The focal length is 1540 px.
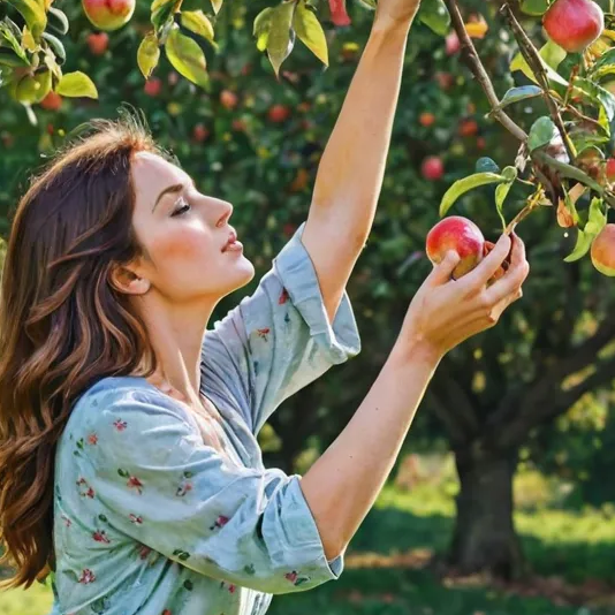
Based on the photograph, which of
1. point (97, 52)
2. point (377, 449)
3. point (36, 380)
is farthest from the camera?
point (97, 52)

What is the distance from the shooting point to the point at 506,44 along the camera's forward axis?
6.74 meters

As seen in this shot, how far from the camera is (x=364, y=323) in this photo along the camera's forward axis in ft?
33.7

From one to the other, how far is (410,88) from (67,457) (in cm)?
595

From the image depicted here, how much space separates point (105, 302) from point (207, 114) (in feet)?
18.8

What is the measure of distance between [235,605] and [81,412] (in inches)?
13.5

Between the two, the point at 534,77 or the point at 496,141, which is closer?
the point at 534,77

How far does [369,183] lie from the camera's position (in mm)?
2509

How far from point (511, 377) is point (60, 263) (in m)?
9.94

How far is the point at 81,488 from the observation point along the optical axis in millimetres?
2056

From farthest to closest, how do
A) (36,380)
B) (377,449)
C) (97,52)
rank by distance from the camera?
(97,52), (36,380), (377,449)

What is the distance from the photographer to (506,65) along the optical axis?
6979 millimetres

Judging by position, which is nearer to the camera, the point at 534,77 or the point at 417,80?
the point at 534,77

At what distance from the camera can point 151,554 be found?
6.74 feet

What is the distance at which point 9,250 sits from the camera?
90.8 inches

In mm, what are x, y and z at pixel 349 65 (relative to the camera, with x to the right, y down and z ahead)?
(193, -1109, 7145)

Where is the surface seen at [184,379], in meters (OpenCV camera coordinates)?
(-0.18, 0.11, 2.27)

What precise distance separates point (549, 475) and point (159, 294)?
1451 centimetres

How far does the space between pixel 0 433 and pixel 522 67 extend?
935 millimetres

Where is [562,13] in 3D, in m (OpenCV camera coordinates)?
(0.33, -0.38, 2.04)

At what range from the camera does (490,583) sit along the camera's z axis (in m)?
11.0

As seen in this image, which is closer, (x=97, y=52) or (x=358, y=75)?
(x=358, y=75)

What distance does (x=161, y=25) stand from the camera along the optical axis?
2462 millimetres
